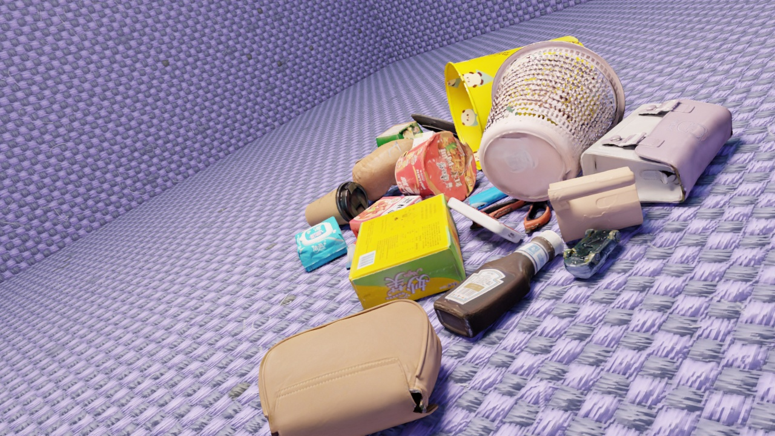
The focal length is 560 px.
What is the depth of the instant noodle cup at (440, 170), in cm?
108.7
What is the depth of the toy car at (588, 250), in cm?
69.7
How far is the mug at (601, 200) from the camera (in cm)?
73.5
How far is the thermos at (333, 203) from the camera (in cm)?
119.3
